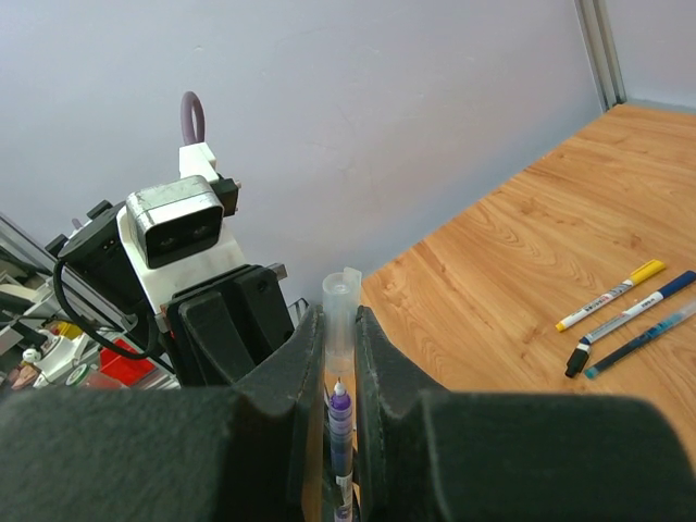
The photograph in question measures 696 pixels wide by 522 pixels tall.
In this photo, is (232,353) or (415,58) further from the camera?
(415,58)

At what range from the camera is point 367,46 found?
692 millimetres

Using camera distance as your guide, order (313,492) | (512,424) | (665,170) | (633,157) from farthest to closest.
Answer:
(633,157), (665,170), (313,492), (512,424)

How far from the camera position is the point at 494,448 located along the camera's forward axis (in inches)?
1.22

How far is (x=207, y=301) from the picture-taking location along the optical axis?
21.8 centimetres

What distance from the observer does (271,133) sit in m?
0.72

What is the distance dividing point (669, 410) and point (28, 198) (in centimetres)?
89.7

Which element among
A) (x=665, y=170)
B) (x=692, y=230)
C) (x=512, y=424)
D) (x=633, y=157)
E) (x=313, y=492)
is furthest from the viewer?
(x=633, y=157)

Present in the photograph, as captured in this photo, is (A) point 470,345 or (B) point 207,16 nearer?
(A) point 470,345

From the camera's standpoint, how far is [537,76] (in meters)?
0.78

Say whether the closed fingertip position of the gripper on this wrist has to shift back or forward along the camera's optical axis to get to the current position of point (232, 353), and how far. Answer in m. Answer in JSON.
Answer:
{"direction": "forward", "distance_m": 0.068}

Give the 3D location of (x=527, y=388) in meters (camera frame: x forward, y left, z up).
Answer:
(0.476, -0.207, -0.148)

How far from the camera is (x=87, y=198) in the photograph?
69.9 centimetres

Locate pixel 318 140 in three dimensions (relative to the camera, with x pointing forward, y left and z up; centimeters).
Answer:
(74.3, 4.7, 20.6)

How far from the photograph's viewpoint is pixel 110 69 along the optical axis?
2.049 ft

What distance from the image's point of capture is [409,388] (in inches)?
3.06

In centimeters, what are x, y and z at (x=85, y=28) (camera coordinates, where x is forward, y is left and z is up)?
(59.6, 37.0, 32.7)

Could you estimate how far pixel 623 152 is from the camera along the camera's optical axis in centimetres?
67.4

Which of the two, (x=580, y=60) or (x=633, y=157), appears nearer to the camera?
(x=633, y=157)

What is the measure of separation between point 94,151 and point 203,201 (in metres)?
0.58

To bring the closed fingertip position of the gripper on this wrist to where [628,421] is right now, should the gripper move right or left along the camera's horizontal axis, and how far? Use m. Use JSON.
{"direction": "right", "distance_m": 0.028}

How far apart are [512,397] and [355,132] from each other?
754 mm

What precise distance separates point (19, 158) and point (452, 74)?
0.72 meters

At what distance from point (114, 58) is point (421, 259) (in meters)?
0.58

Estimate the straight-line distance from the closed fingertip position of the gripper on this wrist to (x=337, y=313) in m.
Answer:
0.02

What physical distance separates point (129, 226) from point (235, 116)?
53.0cm

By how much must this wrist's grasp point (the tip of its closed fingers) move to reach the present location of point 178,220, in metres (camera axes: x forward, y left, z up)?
(0.055, 0.074, 0.038)
